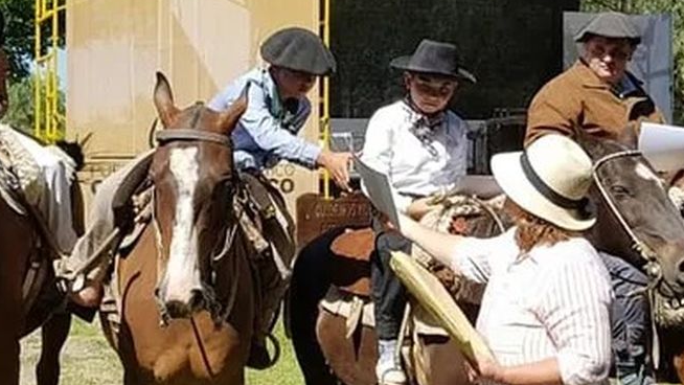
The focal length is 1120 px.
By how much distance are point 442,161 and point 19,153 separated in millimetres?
2046

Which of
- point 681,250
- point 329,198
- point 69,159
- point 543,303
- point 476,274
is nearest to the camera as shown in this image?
point 543,303

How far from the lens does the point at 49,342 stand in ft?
20.8

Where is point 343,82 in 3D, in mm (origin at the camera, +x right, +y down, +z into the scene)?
(25, -1960, 19812)

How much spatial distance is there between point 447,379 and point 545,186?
1534mm

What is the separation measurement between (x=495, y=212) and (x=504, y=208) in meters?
0.68

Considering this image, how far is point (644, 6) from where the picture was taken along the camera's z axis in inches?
998

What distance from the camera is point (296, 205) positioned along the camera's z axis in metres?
11.1

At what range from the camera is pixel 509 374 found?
334cm

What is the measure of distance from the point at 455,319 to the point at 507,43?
1813 cm

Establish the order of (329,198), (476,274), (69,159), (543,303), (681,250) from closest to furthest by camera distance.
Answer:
(543,303) → (476,274) → (681,250) → (69,159) → (329,198)

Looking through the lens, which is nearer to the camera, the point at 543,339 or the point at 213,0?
the point at 543,339

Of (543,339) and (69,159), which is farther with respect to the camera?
(69,159)

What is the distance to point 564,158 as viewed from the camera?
3.37 metres

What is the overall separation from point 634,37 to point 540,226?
6.72ft

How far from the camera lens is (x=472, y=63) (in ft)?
69.0

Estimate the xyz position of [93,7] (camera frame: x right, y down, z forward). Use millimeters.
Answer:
(-2521, -1870, 11194)

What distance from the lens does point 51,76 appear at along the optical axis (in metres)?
11.7

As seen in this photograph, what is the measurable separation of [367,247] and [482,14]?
1605cm

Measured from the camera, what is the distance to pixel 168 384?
476 centimetres

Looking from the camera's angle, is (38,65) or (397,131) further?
(38,65)

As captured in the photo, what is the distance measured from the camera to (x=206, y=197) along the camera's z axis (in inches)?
166

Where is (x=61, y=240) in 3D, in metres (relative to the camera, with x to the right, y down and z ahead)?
(-1.46, 0.25, 5.82)
